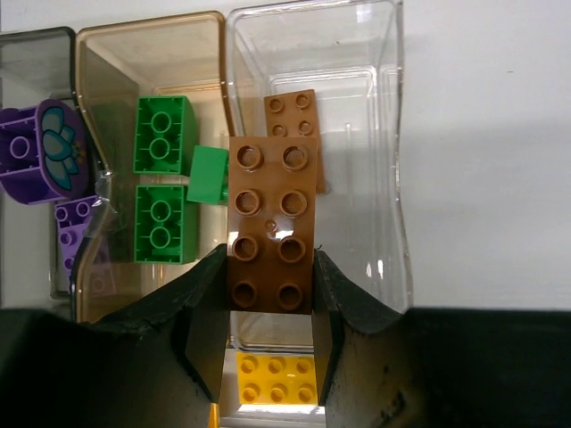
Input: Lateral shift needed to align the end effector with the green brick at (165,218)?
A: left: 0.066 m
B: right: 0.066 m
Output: A
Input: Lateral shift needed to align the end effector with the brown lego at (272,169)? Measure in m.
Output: Right: 0.001 m.
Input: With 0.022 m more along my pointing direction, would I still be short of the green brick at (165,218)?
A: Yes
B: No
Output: A
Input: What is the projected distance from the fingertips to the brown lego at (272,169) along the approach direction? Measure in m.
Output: 0.015 m.
